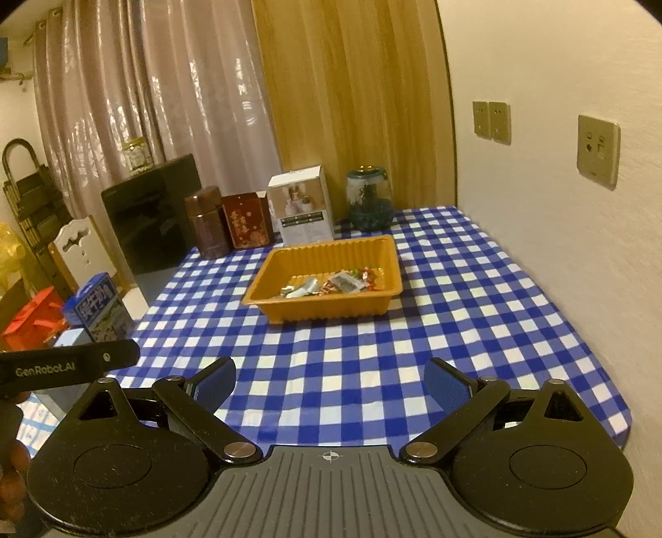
(1) what is distance between pixel (x=573, y=334) and pixel (x=109, y=285)
(Unit: centimetres) Answer in JSON.
Solution: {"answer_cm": 136.0}
(2) what is distance between pixel (x=419, y=59) and pixel (x=353, y=32)
(Unit: centimetres) Answer in JSON.
Solution: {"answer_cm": 19.8}
(3) what is distance between pixel (x=528, y=165) and pixel (x=238, y=425)
(Unit: centimetres) Answer in JSON.
Solution: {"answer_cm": 66.7}
(4) At what distance from the camera does pixel (x=238, y=425) appear, in centimetres? Answer in JSON.
Solution: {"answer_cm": 38.6}
(5) I want to know how far pixel (x=528, y=165) is from the camera. (Unit: centimetres) Answer in JSON.
Solution: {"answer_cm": 47.2}
(6) Please report how much more distance separates the camera from pixel (x=419, y=59) than from pixel (x=238, y=342). (Unit: centimetres) Answer in JSON.
Solution: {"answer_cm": 12.9}
